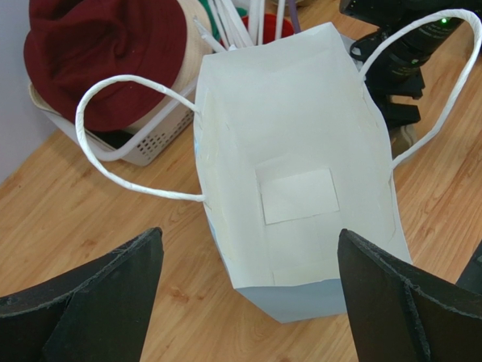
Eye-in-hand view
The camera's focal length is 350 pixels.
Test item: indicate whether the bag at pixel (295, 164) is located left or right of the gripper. right
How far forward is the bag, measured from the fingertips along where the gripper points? 281 millimetres
